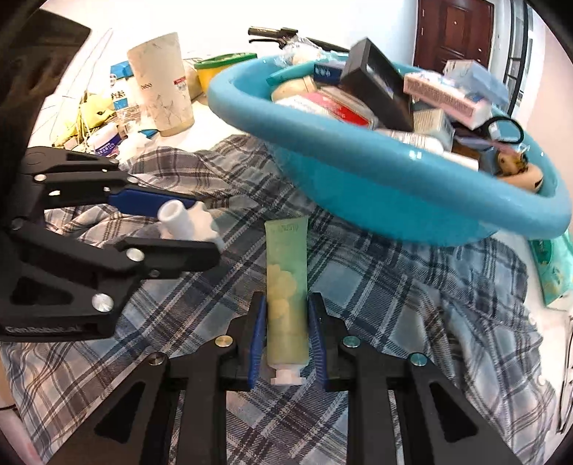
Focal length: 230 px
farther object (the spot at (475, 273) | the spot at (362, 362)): the spot at (475, 273)
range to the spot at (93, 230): 165 mm
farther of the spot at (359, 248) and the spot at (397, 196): the spot at (359, 248)
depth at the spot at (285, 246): 138 mm
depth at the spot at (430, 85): 122 mm
